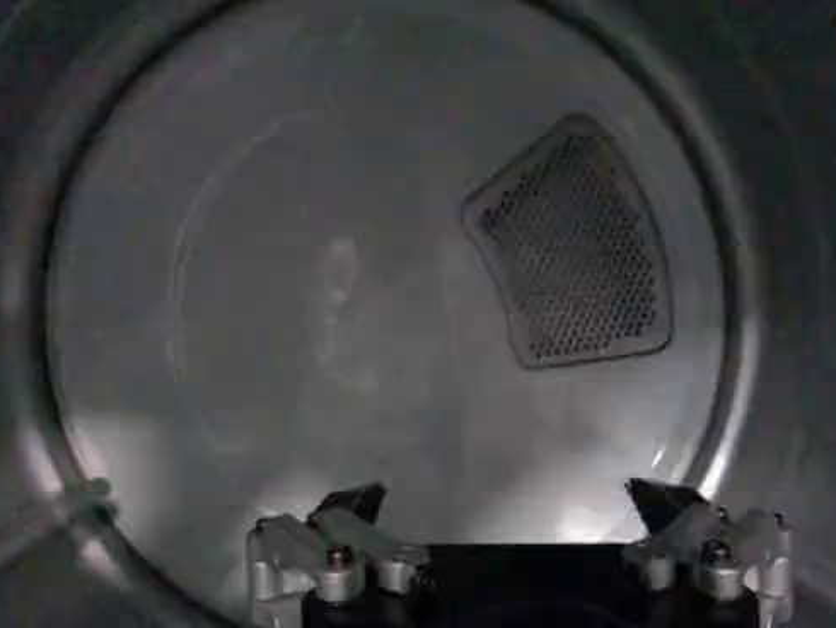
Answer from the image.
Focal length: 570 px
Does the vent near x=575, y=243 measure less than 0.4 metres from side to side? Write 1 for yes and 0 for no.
1
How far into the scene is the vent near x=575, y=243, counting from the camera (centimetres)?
55 centimetres
